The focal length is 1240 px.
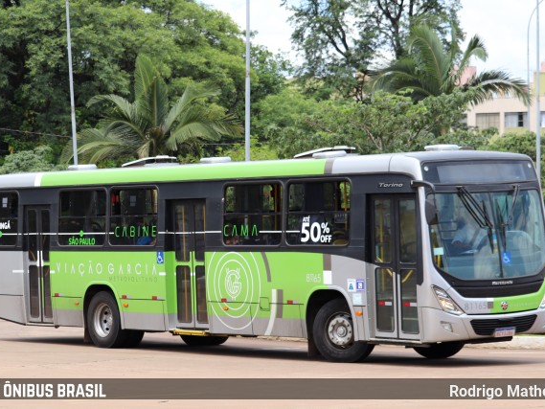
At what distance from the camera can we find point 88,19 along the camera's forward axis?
50687 mm

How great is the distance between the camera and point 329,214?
716 inches

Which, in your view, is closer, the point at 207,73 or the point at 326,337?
the point at 326,337

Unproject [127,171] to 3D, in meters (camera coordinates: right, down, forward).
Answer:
(-2.51, -0.57, 21.52)

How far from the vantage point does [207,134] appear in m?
36.9

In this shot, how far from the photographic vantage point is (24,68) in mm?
51020

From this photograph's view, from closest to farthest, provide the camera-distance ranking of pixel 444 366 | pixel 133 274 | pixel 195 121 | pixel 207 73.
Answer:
pixel 444 366
pixel 133 274
pixel 195 121
pixel 207 73

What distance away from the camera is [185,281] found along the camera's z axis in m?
20.5

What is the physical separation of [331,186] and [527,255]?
2.99m

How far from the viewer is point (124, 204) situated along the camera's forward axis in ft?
70.7

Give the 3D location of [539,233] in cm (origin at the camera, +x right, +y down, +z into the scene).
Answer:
(379, 41, 1763)

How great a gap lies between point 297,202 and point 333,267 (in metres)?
1.22

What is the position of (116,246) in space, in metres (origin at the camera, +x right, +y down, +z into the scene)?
(-2.72, 0.73, 21.57)

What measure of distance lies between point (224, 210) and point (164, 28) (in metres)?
38.5

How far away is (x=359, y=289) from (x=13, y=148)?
37161 mm

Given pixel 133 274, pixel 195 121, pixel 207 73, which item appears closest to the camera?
pixel 133 274

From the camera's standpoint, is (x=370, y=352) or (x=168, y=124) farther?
(x=168, y=124)

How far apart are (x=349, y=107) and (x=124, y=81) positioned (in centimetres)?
1640

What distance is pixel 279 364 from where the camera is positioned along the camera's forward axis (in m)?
17.9

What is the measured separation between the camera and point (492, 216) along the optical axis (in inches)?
677

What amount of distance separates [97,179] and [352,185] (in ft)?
19.5

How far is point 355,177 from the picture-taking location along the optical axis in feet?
58.6

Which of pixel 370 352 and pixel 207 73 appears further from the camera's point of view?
pixel 207 73
